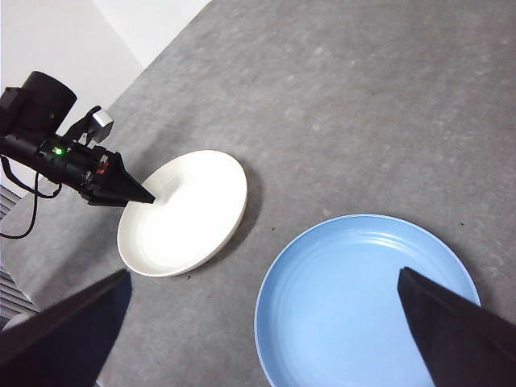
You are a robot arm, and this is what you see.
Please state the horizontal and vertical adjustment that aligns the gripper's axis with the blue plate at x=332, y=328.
Right 0.064 m, down 0.174 m.
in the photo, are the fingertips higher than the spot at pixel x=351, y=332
Yes.
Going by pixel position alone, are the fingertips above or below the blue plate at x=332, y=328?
Above.
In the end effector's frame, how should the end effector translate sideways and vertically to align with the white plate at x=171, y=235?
Left 0.129 m, down 0.166 m.
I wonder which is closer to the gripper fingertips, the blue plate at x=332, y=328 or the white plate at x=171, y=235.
The blue plate.
